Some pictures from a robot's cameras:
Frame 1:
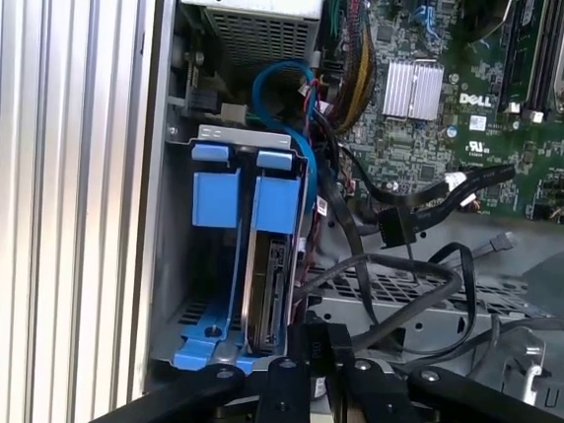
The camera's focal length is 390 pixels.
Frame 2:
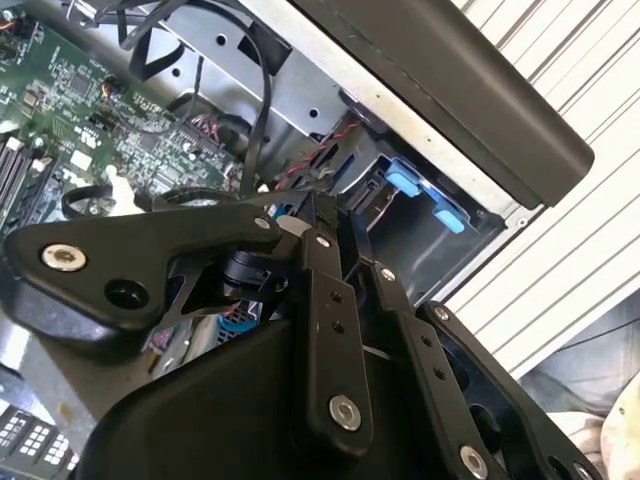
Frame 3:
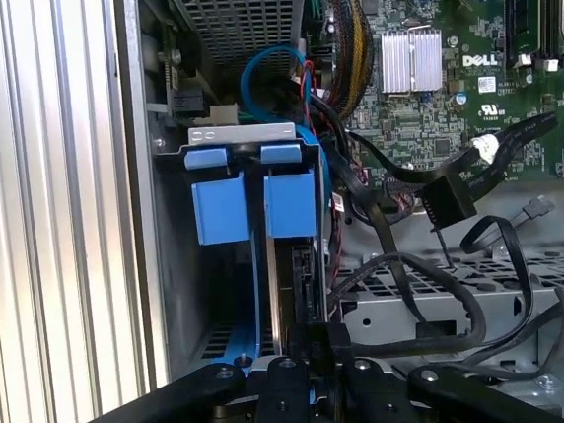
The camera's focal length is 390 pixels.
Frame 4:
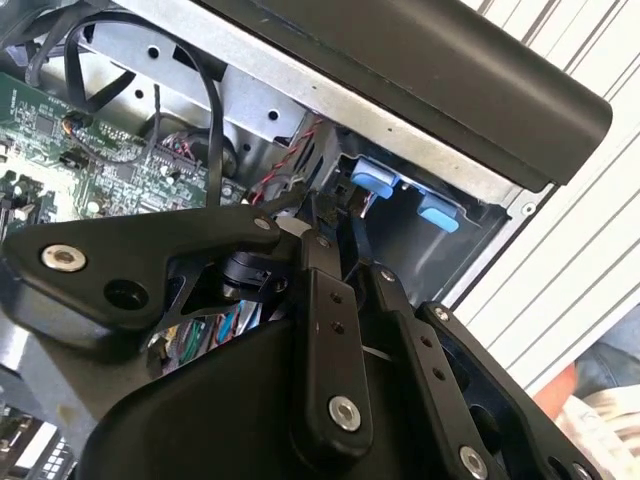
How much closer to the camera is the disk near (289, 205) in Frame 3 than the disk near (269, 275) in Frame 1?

0.035 m

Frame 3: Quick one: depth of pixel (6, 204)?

0.317 m

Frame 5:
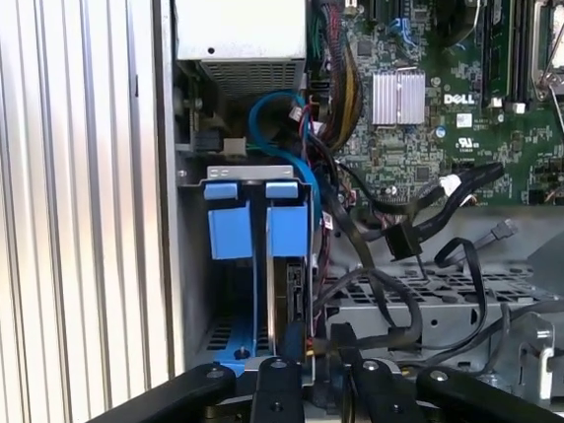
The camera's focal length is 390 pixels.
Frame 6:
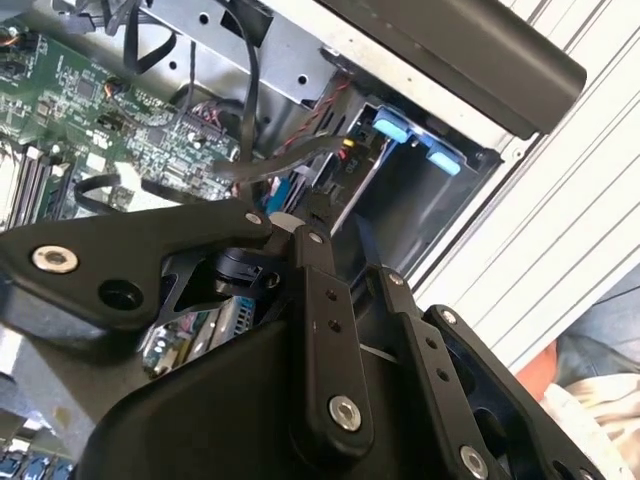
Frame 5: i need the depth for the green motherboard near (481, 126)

0.333 m

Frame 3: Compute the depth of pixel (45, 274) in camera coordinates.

0.321 m

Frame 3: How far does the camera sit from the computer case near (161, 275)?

0.156 m

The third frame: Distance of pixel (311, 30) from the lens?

0.283 m

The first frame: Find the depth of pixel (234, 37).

0.207 m

